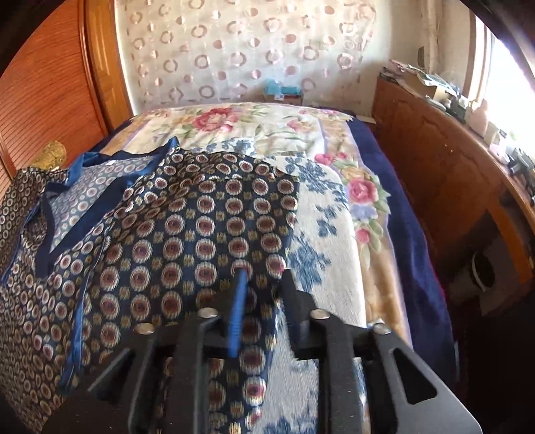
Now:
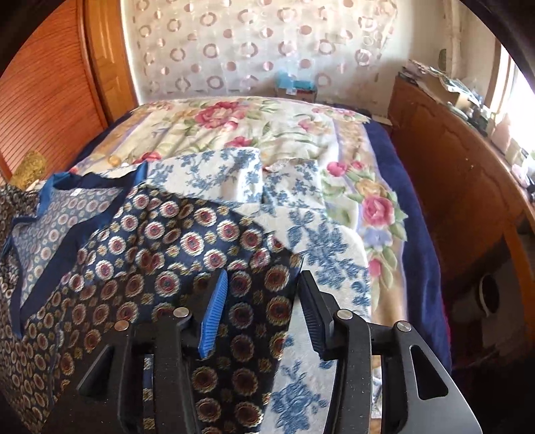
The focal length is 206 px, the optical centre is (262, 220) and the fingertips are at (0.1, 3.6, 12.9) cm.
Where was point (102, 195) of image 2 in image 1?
[138, 161]
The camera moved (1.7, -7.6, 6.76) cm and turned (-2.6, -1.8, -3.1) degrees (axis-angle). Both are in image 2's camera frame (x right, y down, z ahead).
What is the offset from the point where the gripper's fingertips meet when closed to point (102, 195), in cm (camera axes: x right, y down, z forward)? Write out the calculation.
Match in image 1: (138, 161)
Lens distortion: too large to triangulate
Depth ≈ 17.6 cm
Right of the camera ≈ -17.7 cm
Down from the camera ≈ -2.8 cm
From the fingertips = (right, down, depth) − fingertips = (-17.7, -2.8, 17.6) − (0.1, 3.6, 12.9) = (-17.8, -6.4, 4.7) cm
Would the fingertips close on that exact spot? no
